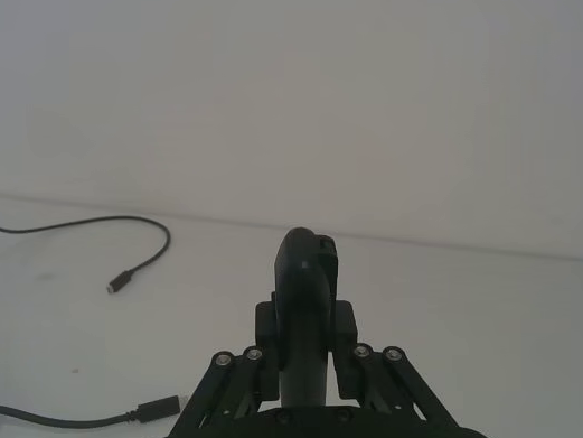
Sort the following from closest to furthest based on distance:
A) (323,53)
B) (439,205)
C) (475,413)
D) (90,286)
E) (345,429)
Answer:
(345,429)
(475,413)
(90,286)
(323,53)
(439,205)

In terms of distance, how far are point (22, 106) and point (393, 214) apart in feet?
1.943

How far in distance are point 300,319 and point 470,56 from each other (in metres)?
0.509

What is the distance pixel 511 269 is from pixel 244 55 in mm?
461

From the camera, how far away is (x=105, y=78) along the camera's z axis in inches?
24.97

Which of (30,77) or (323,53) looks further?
(30,77)

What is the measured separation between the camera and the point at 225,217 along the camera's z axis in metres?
0.708

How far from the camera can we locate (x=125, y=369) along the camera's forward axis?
405 millimetres

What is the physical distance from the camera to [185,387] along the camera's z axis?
0.389m

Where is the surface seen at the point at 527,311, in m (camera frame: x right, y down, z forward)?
(0.276, 0.109, 0.512)

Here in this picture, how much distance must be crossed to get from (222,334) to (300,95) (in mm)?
334

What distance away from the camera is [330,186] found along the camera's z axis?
0.658 meters

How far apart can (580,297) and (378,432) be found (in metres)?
0.553

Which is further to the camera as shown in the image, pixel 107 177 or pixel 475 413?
pixel 107 177

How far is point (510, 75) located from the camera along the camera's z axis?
1.802 feet

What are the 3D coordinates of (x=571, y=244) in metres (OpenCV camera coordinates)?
(0.408, 0.038, 0.639)

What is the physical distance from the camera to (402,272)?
575 mm

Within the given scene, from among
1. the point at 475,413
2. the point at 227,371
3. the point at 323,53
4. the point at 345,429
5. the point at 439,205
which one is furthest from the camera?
the point at 439,205

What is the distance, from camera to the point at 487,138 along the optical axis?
589mm

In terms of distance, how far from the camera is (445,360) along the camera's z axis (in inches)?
17.07

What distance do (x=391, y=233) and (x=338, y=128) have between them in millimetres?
184

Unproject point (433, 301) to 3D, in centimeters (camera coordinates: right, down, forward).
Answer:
(16.9, 9.9, 52.1)

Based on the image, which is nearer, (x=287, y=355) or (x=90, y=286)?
(x=287, y=355)
